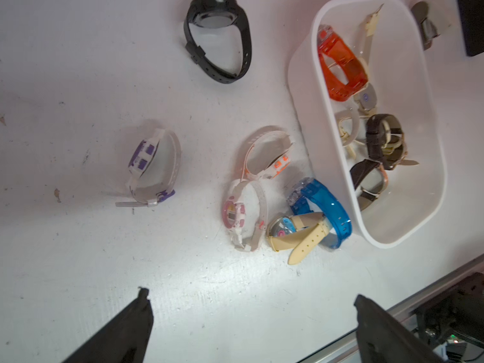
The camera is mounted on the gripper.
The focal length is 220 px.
If this image were projected onto a thin translucent screen, which side of the orange watch at (334, 48) would the black watch at (209, 13) seem to be on, left or right, to someone standing behind the screen?
A) right
B) left
A) right
Suppose you stand behind the camera facing the same way. Which shoulder, left or right, is the orange watch at (334, 48) farther from?
A) left
B) right
A) left
